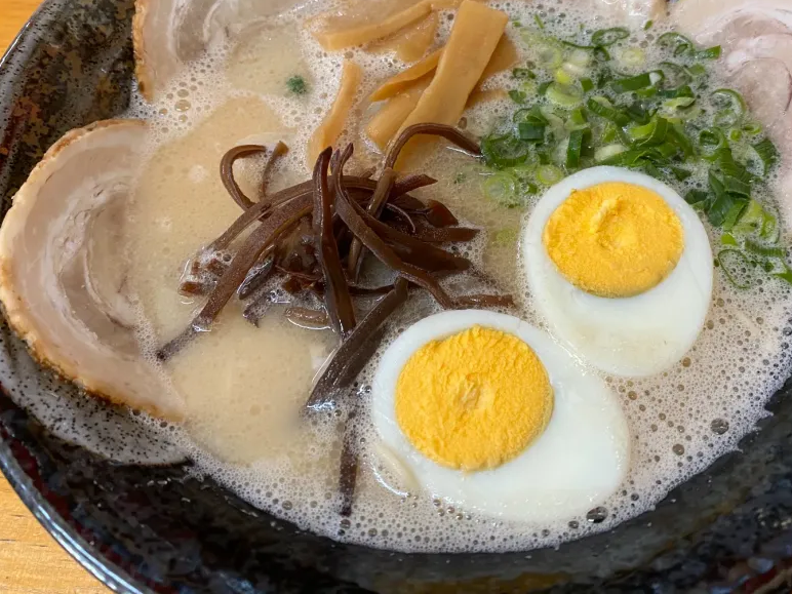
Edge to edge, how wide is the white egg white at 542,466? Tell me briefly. Roughly 0.04 metres.
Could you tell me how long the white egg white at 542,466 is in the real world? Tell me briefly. About 0.06 metres, I think.
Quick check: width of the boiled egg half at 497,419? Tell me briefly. Something like 0.04 metres.
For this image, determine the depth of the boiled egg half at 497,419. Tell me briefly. I'd say 0.17 metres.
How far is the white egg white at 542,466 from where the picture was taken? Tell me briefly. Approximately 0.17 metres.
